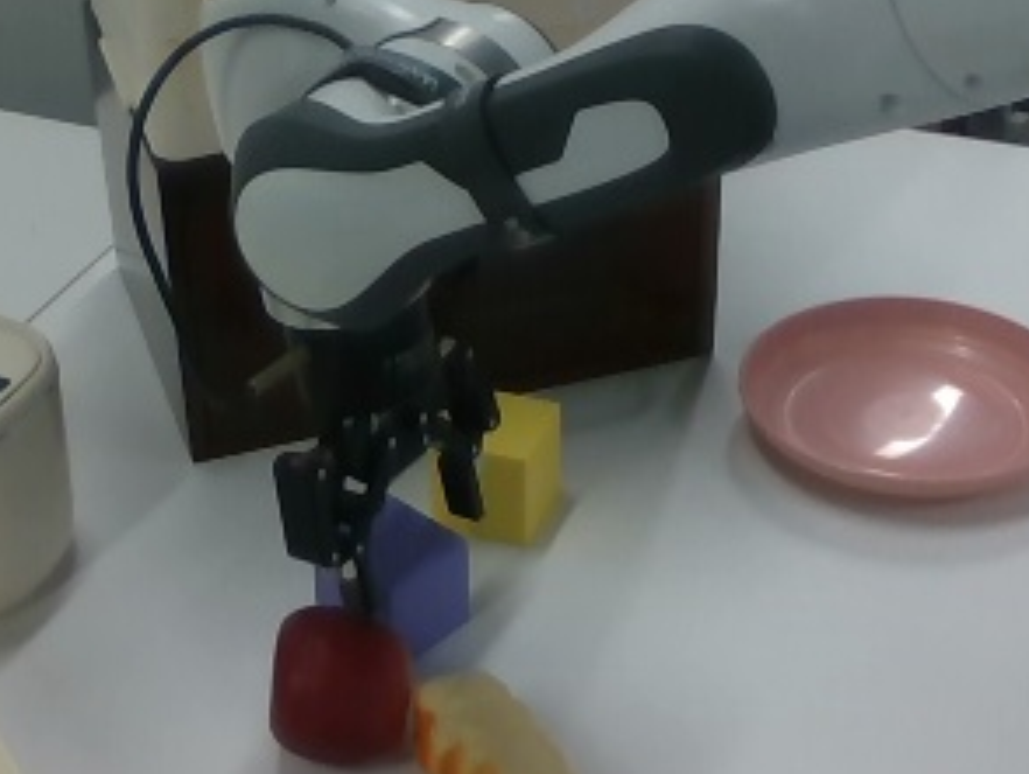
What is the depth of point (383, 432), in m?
1.089
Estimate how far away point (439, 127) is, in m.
0.830
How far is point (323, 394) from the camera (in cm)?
106.4
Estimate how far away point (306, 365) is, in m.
1.063
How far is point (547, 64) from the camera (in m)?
0.810
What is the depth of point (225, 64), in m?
0.981
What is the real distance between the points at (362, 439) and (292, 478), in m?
0.043
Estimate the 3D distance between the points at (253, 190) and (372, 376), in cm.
19.3
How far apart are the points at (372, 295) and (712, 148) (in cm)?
16.8
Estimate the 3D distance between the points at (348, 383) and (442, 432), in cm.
8.7
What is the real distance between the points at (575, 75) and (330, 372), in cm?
29.8
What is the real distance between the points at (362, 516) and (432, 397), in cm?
7.7
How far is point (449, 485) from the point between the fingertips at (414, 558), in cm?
4.8
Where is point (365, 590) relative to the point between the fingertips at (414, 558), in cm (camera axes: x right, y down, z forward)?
-2.9, 1.1, -4.4
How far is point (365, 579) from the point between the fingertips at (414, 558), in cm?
5.4
